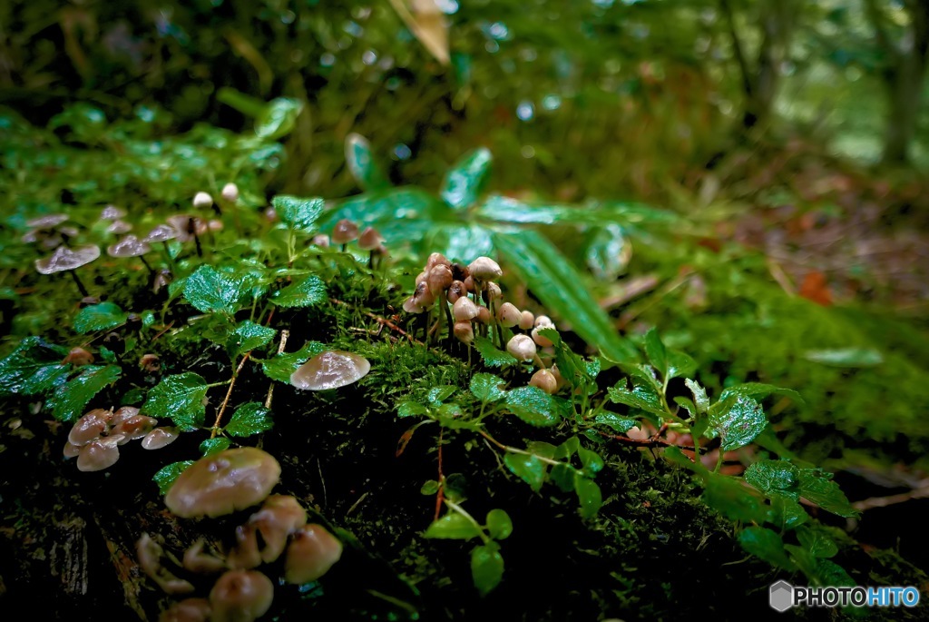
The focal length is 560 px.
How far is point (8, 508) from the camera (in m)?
0.155
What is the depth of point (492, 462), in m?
0.151
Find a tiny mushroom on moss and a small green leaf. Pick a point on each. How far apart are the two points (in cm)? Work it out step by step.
Tiny mushroom on moss: at (223, 482), depth ≈ 11.6 cm
Small green leaf: at (81, 390), depth ≈ 15.1 cm
Offset across the image ≈ 5.5 cm
Depth offset = 15.1 − 11.6 = 3.5 cm
Straight-line distance = √(offset across the image² + depth offset²) = √(5.5² + 3.5²) = 6.5 cm
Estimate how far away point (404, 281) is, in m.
0.198
